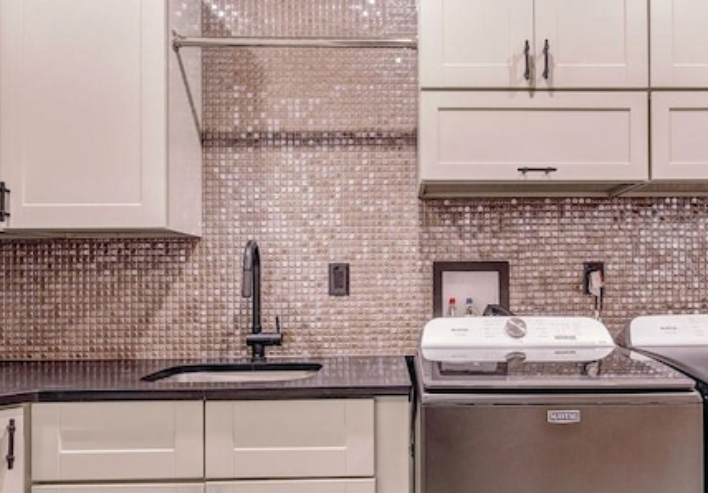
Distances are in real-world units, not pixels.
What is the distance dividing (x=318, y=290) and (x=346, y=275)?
112mm

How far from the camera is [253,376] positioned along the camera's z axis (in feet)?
6.91

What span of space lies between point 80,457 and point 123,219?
2.23ft

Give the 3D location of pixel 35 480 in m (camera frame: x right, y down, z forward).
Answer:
(-0.80, 0.59, 1.62)

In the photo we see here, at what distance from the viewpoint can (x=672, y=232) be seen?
2.19 metres

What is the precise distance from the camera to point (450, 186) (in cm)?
201

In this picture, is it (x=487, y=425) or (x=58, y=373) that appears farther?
(x=58, y=373)

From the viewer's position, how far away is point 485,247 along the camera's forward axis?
2.22 meters

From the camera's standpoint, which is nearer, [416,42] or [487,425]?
[487,425]

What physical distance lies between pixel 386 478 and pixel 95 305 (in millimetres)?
1230

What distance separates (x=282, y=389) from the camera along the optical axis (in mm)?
1609

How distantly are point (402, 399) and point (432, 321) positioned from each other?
1.48ft

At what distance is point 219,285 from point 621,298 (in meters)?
1.41

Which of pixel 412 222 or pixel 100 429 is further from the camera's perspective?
pixel 412 222

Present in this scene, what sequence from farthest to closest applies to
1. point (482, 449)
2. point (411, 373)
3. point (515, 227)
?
point (515, 227) → point (411, 373) → point (482, 449)

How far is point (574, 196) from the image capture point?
219 cm

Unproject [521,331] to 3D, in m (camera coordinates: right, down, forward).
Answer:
(0.53, 0.27, 1.95)

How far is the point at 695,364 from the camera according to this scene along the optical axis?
1.58m

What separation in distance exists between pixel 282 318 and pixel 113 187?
0.69m

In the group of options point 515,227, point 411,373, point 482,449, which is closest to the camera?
point 482,449

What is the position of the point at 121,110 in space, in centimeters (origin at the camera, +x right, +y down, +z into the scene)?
(-67, -39, 193)

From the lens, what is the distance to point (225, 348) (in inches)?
88.0

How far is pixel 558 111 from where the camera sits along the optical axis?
1.88 meters
